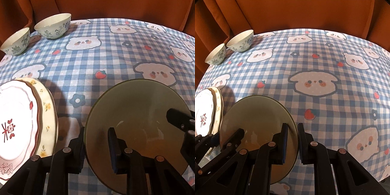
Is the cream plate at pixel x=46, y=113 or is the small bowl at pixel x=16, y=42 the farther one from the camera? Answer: small bowl
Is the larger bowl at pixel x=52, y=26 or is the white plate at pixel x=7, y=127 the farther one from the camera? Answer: larger bowl
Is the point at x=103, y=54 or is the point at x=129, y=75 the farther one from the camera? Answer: point at x=103, y=54
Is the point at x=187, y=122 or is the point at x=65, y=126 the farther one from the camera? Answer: point at x=65, y=126
